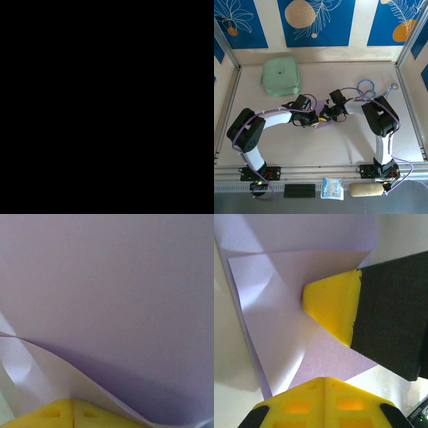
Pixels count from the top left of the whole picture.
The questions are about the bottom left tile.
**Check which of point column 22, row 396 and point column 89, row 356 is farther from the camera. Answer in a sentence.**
Given point column 22, row 396 and point column 89, row 356, the farther one from the lens is point column 22, row 396.

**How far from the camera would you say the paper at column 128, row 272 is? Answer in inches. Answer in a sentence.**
Judging by eye, the paper at column 128, row 272 is 2.2 inches from the camera.

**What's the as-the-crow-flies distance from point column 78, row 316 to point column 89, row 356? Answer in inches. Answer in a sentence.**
The direct distance between point column 78, row 316 and point column 89, row 356 works out to 0.5 inches.

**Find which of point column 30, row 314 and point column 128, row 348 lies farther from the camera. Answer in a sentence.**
Comparing how far point column 30, row 314 and point column 128, row 348 are from the camera, the farther is point column 30, row 314.

